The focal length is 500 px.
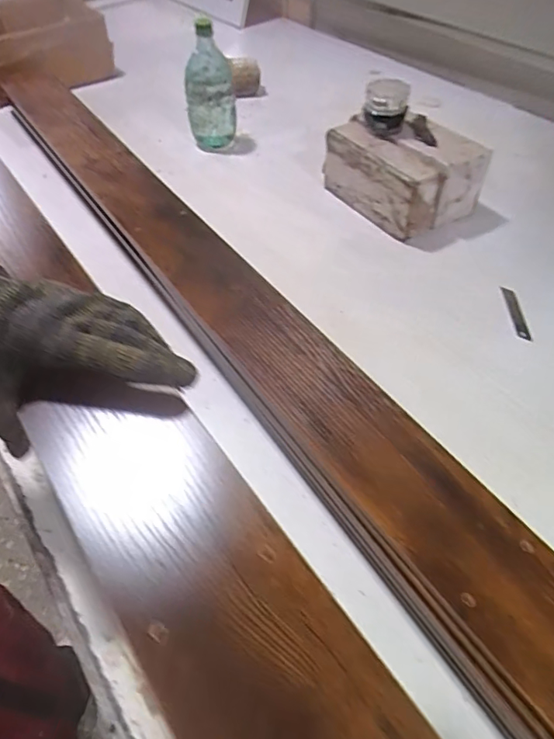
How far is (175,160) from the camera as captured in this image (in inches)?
38.08

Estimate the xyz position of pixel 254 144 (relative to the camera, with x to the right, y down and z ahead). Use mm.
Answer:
(-45, -443, 977)

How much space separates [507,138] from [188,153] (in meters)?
0.65

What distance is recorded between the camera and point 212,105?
2.999 ft

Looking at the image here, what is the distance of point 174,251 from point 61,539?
36.6cm

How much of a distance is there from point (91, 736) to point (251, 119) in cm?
138.3

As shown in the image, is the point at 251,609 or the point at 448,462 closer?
the point at 251,609

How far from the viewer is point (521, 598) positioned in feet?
1.20

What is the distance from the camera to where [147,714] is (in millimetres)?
382

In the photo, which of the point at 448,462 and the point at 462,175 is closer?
the point at 448,462

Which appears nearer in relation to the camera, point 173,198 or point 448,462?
point 448,462

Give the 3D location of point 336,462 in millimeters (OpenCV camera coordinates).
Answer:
(53, 83, 446)

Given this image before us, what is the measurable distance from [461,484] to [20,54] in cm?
119.0

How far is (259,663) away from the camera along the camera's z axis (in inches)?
9.64

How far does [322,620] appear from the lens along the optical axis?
258 mm

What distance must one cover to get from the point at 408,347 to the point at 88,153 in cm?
60.6

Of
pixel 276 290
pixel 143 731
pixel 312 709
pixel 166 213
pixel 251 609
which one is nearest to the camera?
pixel 312 709

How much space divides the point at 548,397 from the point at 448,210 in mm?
338

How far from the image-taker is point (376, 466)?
0.44 meters

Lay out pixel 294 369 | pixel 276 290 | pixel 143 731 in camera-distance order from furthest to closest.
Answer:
1. pixel 276 290
2. pixel 294 369
3. pixel 143 731

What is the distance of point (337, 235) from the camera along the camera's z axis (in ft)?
2.58

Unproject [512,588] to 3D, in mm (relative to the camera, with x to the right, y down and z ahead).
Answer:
(176, 164, 370)

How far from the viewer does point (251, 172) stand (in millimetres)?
922
